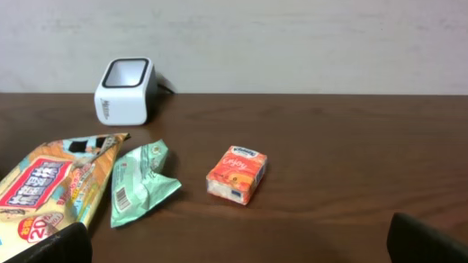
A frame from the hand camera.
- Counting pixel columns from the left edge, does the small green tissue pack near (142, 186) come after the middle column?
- No
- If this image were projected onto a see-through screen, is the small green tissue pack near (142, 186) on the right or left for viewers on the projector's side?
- Left
